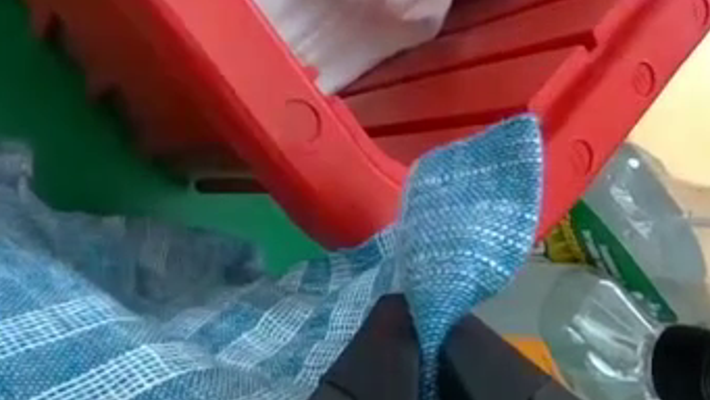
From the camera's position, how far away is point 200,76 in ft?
0.424

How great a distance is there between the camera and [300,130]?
138 millimetres

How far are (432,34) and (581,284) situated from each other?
0.122 meters

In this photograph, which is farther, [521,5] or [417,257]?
[521,5]

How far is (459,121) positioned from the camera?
0.206 meters

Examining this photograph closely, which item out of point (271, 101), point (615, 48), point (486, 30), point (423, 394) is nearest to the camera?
point (423, 394)

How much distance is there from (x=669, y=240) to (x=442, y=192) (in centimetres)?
20.8

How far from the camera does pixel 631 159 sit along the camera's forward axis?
0.296m

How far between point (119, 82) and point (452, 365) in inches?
8.95

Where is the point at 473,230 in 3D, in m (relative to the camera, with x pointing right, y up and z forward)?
(0.018, -0.005, 0.100)

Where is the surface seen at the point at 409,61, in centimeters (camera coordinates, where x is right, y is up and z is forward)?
(2.3, 5.8, 28.4)

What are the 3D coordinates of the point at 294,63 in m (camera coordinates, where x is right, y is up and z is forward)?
(-0.012, 0.027, 0.136)

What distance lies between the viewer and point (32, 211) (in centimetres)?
28.9

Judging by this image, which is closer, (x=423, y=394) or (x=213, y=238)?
(x=423, y=394)

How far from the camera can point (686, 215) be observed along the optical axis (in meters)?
0.277

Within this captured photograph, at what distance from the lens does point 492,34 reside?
247 millimetres

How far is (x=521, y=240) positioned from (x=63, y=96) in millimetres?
260

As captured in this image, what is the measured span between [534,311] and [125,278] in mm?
179

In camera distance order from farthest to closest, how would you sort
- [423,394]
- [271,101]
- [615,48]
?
[615,48] → [271,101] → [423,394]

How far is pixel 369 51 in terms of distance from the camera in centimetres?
30.0

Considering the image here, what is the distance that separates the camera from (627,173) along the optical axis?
292 millimetres

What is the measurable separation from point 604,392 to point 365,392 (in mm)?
242
